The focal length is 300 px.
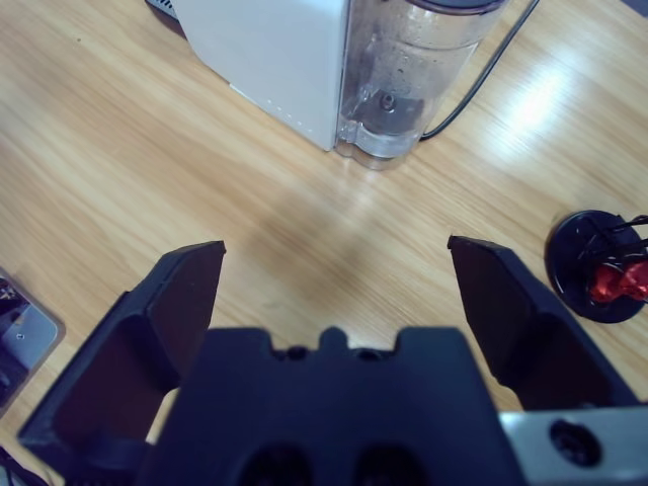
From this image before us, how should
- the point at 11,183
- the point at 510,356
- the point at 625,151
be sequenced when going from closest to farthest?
the point at 510,356 → the point at 11,183 → the point at 625,151

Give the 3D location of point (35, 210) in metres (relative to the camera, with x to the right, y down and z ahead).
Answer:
(-0.276, -0.044, 0.273)

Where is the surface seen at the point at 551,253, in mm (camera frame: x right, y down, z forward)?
(210, -3, 287)

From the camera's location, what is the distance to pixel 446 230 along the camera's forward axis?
292 millimetres

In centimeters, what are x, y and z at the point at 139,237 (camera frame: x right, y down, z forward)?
(-17.6, -1.8, 27.3)

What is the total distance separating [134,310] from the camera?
70 millimetres

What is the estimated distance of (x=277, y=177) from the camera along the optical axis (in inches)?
11.50

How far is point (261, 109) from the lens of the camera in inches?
12.04

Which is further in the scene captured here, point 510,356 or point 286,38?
point 286,38

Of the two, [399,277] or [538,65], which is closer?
[399,277]

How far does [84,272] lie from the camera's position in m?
0.265

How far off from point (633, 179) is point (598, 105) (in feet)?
0.300

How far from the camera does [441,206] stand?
0.296m

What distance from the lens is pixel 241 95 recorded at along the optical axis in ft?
1.007

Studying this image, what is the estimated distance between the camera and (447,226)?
11.52 inches

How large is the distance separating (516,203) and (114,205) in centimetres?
38.8

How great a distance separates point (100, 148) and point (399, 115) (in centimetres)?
28.1

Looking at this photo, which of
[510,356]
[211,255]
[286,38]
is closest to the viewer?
[510,356]

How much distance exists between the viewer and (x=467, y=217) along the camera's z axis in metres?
0.296

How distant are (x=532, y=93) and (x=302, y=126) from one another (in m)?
0.257

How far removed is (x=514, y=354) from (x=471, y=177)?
264 millimetres

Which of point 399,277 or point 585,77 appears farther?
point 585,77

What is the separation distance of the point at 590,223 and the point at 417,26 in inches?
10.50
